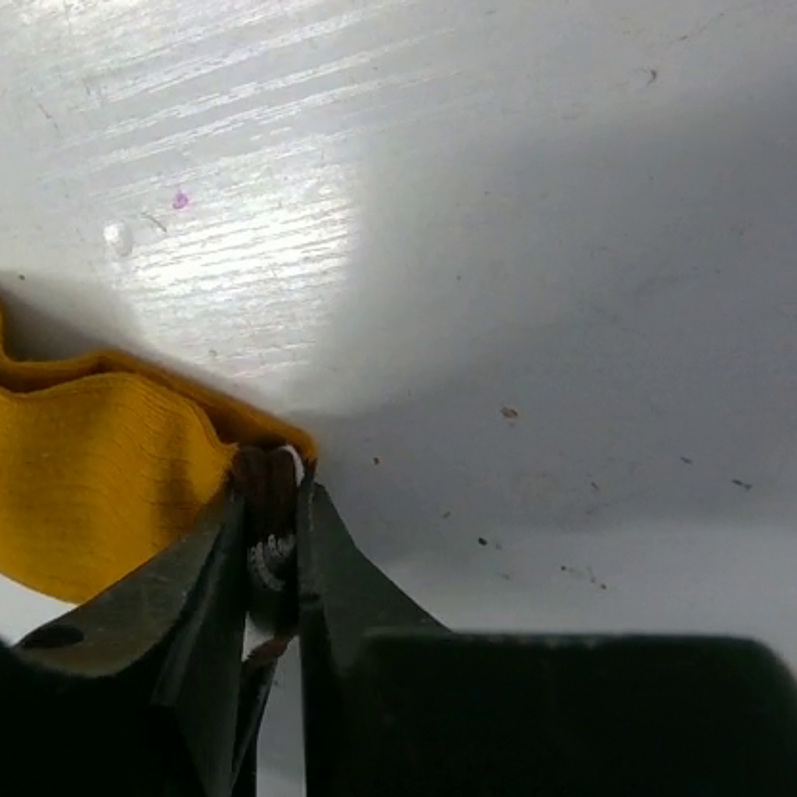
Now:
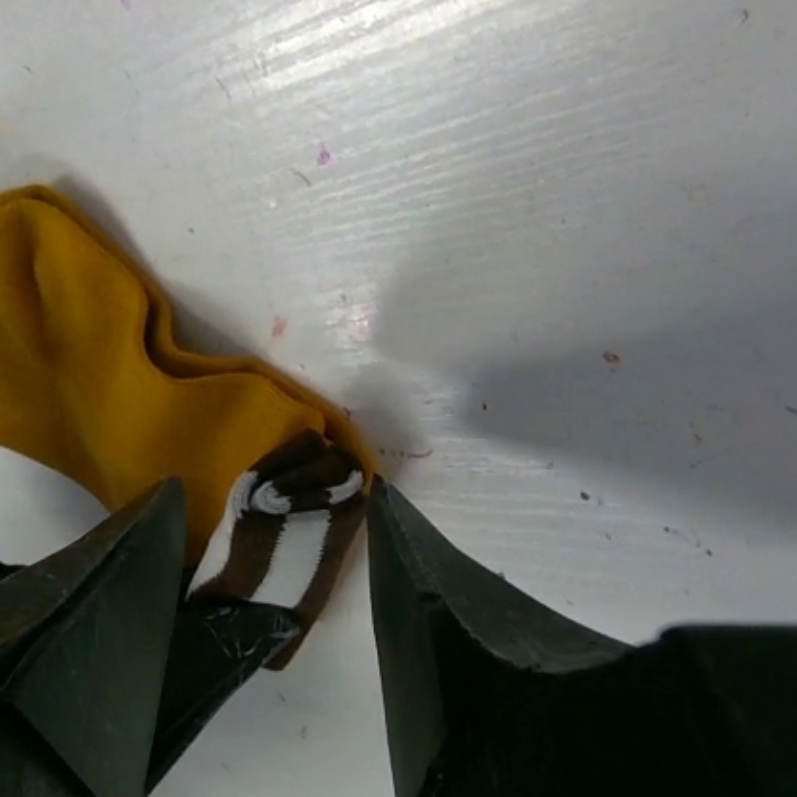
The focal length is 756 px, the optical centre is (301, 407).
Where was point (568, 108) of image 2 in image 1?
[462, 161]
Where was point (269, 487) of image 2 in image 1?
moved
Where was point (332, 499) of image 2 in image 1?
moved
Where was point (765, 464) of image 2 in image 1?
[659, 509]
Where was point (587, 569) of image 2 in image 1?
[485, 606]
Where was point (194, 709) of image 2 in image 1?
moved
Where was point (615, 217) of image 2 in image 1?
[514, 276]
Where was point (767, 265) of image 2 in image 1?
[668, 327]
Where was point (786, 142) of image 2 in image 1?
[691, 209]
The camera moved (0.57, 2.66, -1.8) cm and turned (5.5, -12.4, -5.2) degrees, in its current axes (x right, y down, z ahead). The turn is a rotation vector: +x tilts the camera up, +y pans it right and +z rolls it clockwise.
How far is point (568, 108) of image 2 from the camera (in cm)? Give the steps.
Same point in image 1: (462, 161)
Lens distortion: small
Corrected for the turn = (462, 161) rotated by (-5.5, 12.4, 5.2) degrees = (657, 248)
Shift in y = 248 - 108 = 140 px
Pixels from centre = 248 - 407 = -159 px
Depth = (focal length · move down - pixels from centre · move ahead) / shift = (756 · 2.66 - (-159) · (-1.8)) / 140 = (2010.96 - 286.2) / 140 = 1724.76 / 140 = 12.3 cm
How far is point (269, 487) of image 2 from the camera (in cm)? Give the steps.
Same point in image 1: it moved, so can't triangulate
Depth ≈ 16.7 cm
